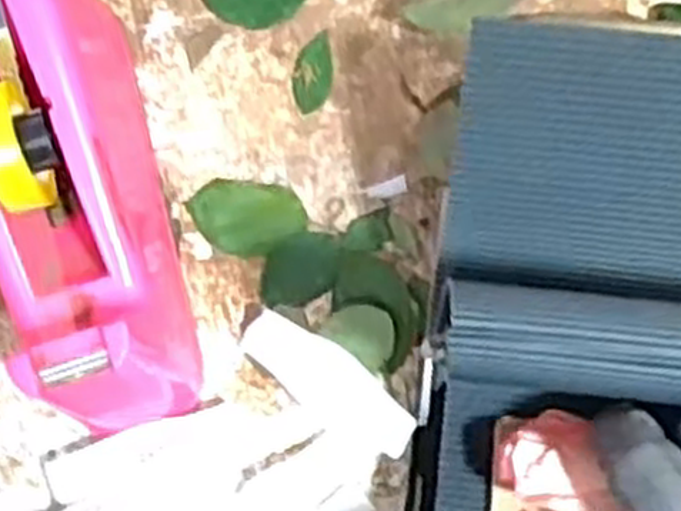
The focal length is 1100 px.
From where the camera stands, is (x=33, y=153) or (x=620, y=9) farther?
(x=620, y=9)

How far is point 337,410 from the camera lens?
1.633 feet

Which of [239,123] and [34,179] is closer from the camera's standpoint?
[34,179]

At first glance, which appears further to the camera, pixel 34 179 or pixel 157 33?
pixel 157 33

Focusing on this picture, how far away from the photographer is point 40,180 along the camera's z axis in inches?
17.53

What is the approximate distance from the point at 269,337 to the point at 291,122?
0.101m

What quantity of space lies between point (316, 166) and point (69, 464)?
17.5 centimetres

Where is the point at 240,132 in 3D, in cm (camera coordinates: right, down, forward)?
(-4.7, -5.7, 51.5)

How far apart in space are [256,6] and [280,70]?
33 millimetres

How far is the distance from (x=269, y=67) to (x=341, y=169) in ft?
0.194

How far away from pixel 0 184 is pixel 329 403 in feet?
0.569

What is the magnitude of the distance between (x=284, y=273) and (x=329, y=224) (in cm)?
3.0

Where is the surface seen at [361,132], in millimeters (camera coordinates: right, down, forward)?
(10, -57, 512)

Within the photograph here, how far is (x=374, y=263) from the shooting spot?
0.500m

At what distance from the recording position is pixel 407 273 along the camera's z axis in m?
0.498

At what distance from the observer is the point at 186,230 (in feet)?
1.674

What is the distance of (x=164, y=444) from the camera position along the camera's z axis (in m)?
0.485

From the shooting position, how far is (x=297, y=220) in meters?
0.506

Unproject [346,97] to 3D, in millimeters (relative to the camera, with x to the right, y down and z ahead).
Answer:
(2, -73, 514)

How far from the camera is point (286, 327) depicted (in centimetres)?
49.8

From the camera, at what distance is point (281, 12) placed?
520 mm
